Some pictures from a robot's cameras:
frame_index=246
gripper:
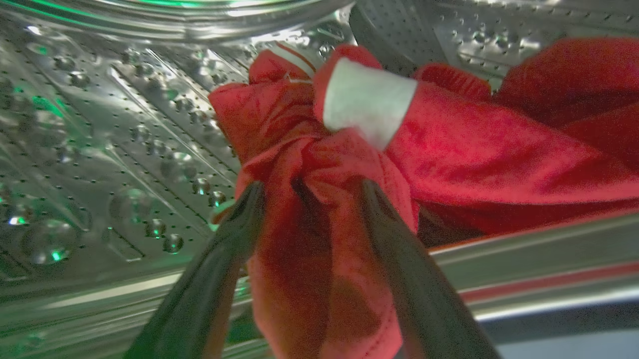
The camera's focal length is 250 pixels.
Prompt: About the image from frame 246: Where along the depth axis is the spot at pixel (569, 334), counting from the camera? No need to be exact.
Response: 3 inches

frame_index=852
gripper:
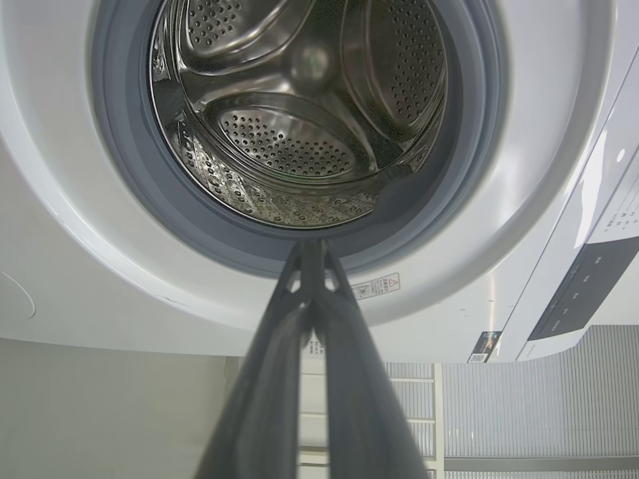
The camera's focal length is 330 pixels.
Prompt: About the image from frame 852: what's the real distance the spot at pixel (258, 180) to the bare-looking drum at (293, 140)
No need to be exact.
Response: 5 inches

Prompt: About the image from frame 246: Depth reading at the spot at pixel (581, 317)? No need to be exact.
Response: 3 inches

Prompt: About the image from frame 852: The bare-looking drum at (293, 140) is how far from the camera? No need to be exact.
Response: 27 inches

